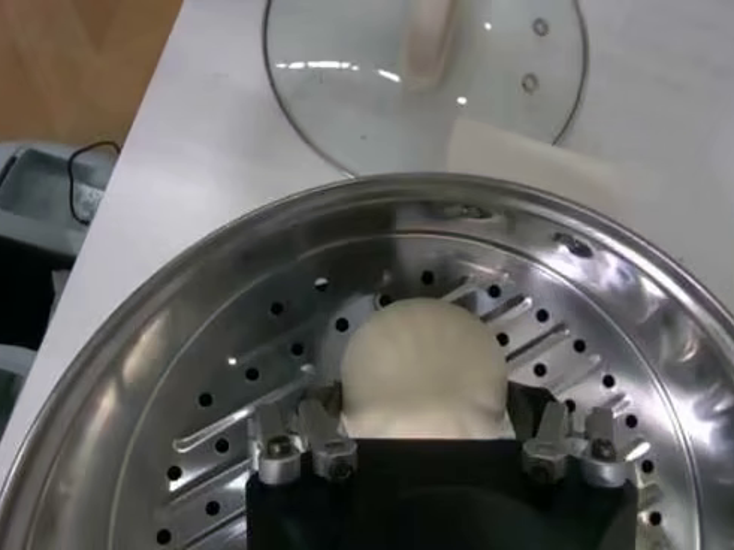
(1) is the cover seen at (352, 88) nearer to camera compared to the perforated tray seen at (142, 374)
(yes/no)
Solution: no
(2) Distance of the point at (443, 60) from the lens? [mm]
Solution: 392
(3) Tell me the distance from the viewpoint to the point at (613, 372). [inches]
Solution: 9.5
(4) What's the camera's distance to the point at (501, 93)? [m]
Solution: 0.423
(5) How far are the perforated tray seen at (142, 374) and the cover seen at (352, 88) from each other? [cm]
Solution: 30.1
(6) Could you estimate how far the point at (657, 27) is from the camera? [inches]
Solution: 17.2
